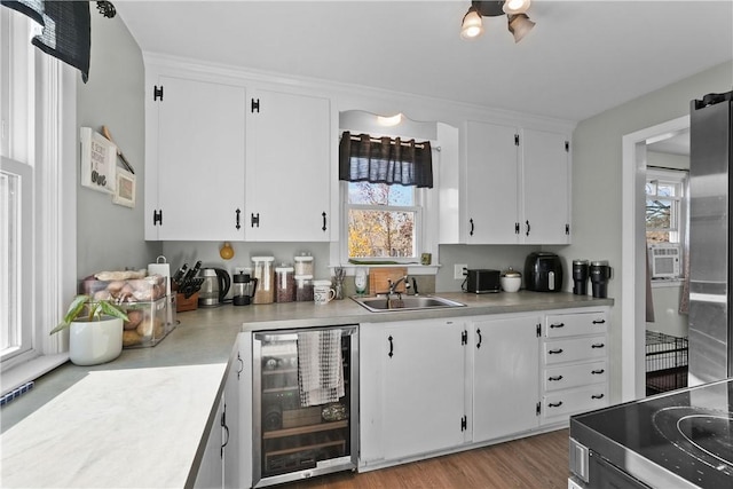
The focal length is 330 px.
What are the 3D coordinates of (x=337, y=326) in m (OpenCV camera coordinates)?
(-0.17, 0.47, 1.86)

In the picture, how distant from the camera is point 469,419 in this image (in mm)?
2111

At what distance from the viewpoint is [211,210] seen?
2.00 m

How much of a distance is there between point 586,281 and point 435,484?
1933 millimetres

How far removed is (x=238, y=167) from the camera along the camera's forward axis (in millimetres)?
2035

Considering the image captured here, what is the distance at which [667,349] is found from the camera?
132 inches

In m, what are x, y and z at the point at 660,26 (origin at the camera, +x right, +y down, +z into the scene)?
(1.45, -1.07, 1.61)

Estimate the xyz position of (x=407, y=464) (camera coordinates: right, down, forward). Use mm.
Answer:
(250, 1351, 2006)

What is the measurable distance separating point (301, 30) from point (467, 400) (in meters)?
2.35

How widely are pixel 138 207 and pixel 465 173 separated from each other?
2.19m

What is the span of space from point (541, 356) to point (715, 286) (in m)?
1.40

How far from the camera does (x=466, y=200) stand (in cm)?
254

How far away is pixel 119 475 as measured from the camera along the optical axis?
55cm

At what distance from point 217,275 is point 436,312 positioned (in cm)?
143

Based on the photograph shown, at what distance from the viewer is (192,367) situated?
1.07 meters

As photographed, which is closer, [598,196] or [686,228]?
[598,196]

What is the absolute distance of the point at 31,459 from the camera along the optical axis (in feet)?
1.93

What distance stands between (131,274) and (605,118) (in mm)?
3303

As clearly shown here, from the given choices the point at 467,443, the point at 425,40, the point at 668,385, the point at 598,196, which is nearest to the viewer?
the point at 425,40

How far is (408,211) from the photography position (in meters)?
2.82

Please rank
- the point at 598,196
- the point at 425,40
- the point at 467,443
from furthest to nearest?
the point at 598,196
the point at 467,443
the point at 425,40

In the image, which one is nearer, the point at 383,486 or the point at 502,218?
the point at 383,486

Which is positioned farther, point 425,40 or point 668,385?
point 668,385
